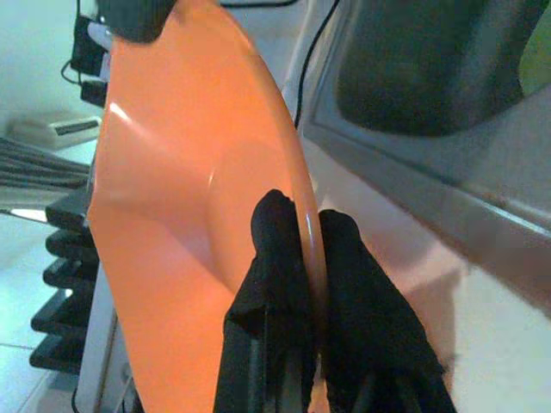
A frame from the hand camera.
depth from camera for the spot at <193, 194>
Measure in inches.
8.8 in
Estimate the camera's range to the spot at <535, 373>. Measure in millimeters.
97 mm
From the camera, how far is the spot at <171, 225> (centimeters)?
23.5 cm
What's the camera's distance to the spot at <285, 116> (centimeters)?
8.1 cm
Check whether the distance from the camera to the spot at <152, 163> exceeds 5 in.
Yes
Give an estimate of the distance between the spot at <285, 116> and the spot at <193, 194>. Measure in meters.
0.153 m
